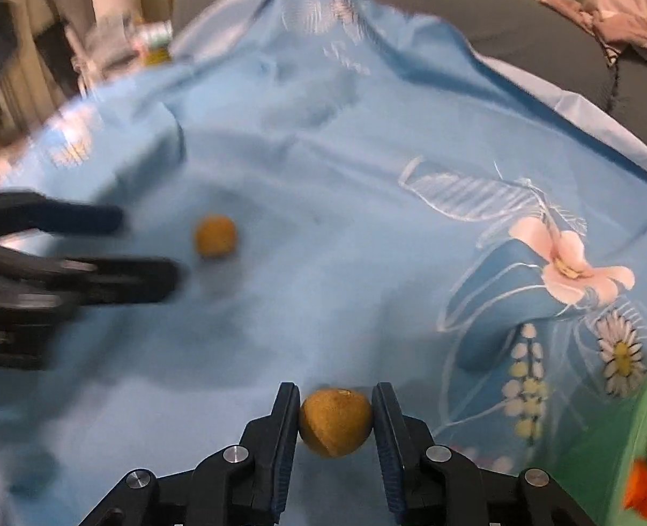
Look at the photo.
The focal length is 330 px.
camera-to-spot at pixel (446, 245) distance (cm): 19
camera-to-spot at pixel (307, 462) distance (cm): 12
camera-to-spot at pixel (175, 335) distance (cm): 16
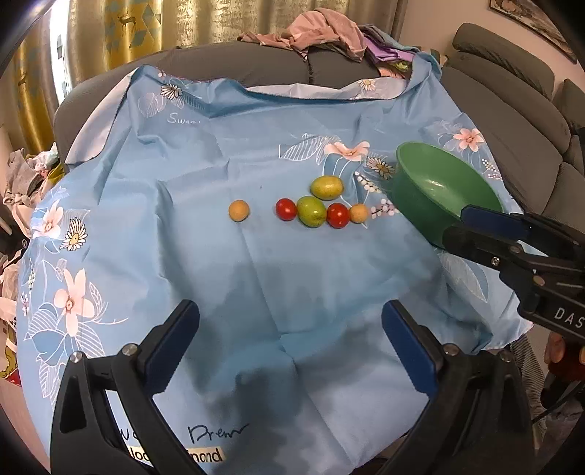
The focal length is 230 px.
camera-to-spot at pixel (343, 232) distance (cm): 28
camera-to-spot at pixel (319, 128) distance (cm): 45
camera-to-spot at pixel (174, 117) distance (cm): 43
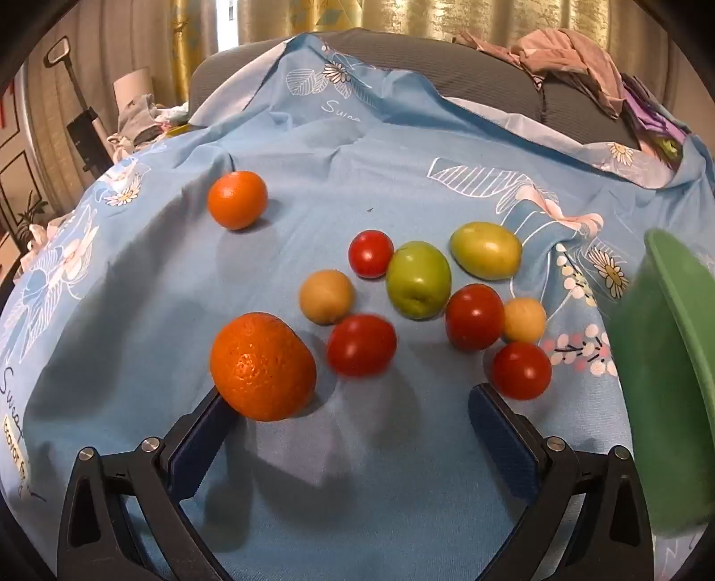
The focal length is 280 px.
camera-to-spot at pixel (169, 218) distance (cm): 16
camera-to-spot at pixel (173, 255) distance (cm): 16
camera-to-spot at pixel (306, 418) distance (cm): 11
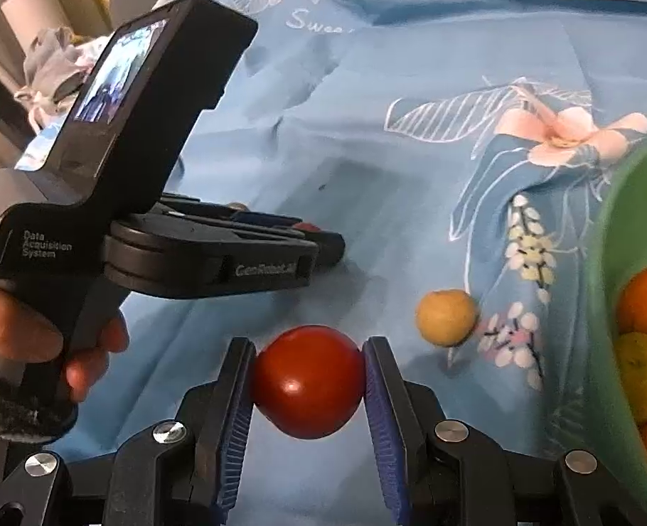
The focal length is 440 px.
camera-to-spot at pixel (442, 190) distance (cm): 26
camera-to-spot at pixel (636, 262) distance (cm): 15
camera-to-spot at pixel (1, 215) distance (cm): 9
